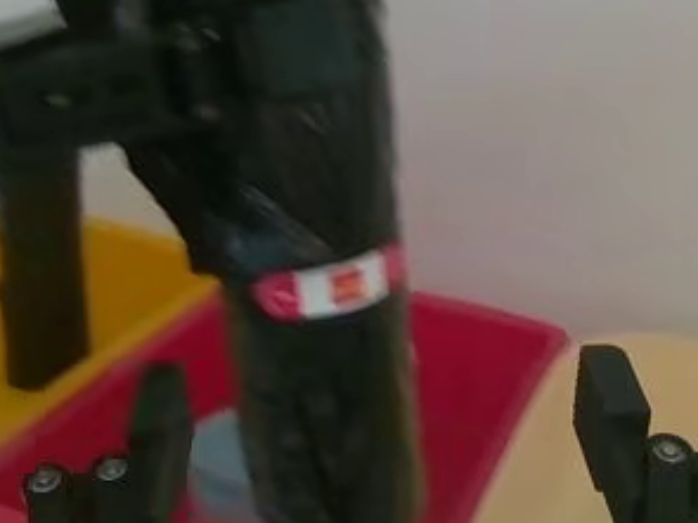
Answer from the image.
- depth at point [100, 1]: 0.179 meters
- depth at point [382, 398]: 0.212 meters
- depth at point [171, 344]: 0.446 meters
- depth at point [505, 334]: 0.462 meters
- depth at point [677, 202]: 0.468 meters
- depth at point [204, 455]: 0.334 meters
